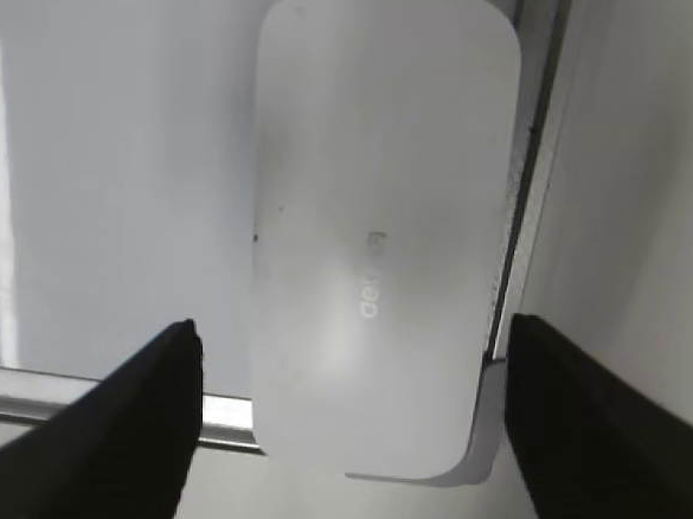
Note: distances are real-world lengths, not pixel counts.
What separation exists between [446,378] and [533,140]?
0.075 meters

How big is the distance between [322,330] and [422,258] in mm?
35

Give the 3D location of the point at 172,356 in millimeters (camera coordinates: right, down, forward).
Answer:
(-30, 17, 102)

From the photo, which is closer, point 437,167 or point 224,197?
point 437,167

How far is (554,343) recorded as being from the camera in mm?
104

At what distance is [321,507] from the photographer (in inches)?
9.02

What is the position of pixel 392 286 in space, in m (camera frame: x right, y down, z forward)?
(0.013, 0.007, 0.160)

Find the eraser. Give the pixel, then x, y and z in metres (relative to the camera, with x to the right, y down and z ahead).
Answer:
(384, 220), at (0.010, -0.010, 0.155)

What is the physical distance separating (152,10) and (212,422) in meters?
0.139

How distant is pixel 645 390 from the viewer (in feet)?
0.660

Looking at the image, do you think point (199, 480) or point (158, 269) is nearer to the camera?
point (158, 269)

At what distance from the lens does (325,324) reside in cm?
16.5

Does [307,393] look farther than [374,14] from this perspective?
Yes

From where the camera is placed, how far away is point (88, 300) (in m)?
0.201

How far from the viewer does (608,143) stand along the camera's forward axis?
17.5 centimetres

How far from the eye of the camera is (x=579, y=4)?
0.163 m

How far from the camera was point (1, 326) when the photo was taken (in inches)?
8.13
